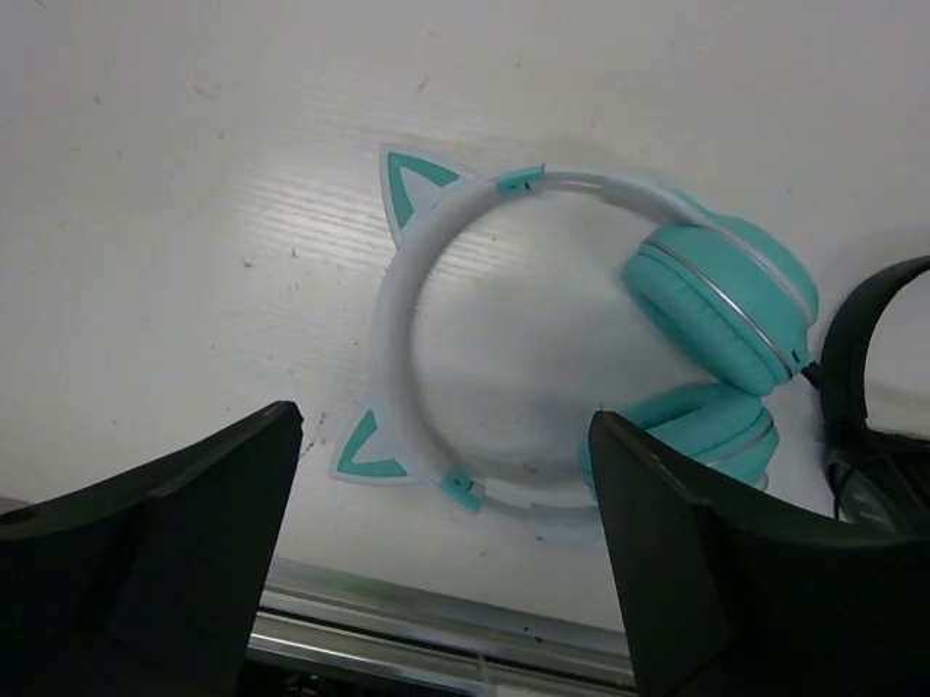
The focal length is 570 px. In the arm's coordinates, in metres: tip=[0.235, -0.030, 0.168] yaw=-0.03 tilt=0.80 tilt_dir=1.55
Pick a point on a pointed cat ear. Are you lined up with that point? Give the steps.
Pointed cat ear: at (366, 453)
Where the gripper would land, going straight down: (458, 360)
Offset right in the image ≈ -0.045 m
Offset up in the image ≈ -0.046 m
Image right, in the arm's axes = (cos(yaw), sin(yaw)) = (cos(-0.03), sin(-0.03)) = (1.000, -0.030)
Image up, in the arm's axes = (-sin(yaw), cos(yaw)) = (0.030, 1.000)
Move = offset right × image right + offset up × image up = -0.045 × (1.000, -0.030) + (-0.046) × (0.030, 1.000) = (-0.046, -0.045) m
Goal = tip + move = (0.235, -0.030) + (-0.046, -0.045) = (0.189, -0.075) m
Distance to move = √((-0.046)² + (-0.045)²) = 0.064 m
Lined up (within 0.02 m)? 0.064 ≥ 0.02, so no
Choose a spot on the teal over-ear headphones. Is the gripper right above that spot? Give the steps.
Teal over-ear headphones: at (715, 282)
Where the gripper would land, going straight down: (458, 360)
Offset right in the image ≈ 0.105 m
Offset up in the image ≈ 0.040 m
Image right, in the arm's axes = (cos(yaw), sin(yaw)) = (cos(-0.03), sin(-0.03)) = (1.000, -0.030)
Image up, in the arm's axes = (-sin(yaw), cos(yaw)) = (0.030, 1.000)
Move = offset right × image right + offset up × image up = 0.105 × (1.000, -0.030) + 0.040 × (0.030, 1.000) = (0.106, 0.037) m
Goal = tip + move = (0.235, -0.030) + (0.106, 0.037) = (0.341, 0.007) m
Distance to move = √(0.106² + 0.037²) = 0.112 m
Lined up (within 0.02 m)? 0.112 ≥ 0.02, so no
